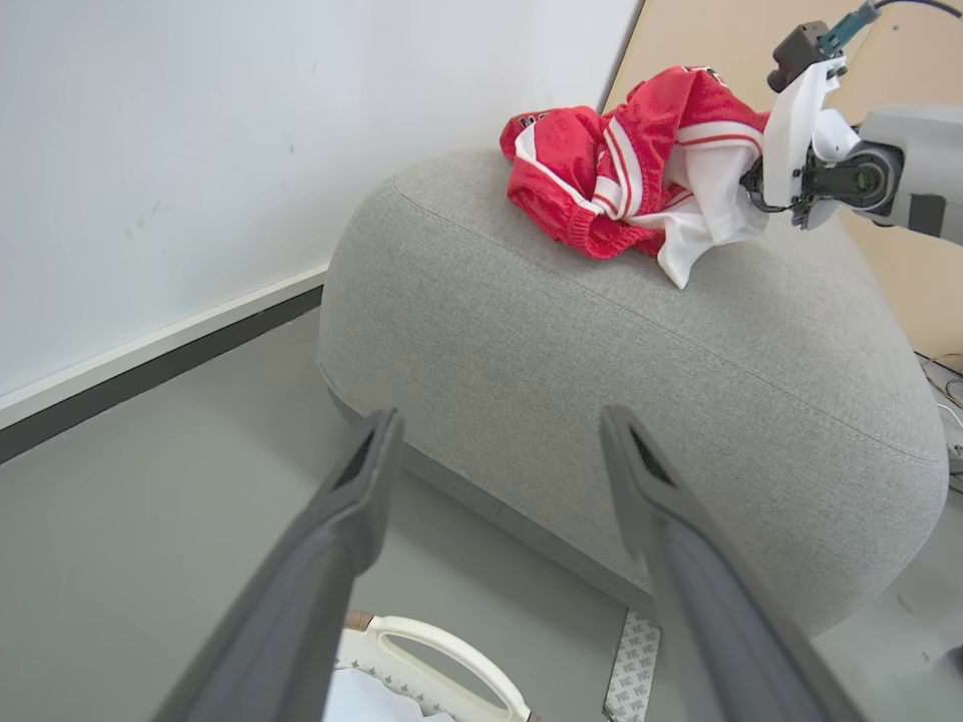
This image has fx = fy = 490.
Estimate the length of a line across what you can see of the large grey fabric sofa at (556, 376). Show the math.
Actual span ≈ 54.1 cm
Edge pixels: (319, 324), (946, 463)
Span in pixels = √((946 - 319)² + (463 - 324)²) = 642 px
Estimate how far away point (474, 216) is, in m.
0.403
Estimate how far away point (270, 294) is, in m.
0.680
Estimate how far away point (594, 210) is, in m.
0.363
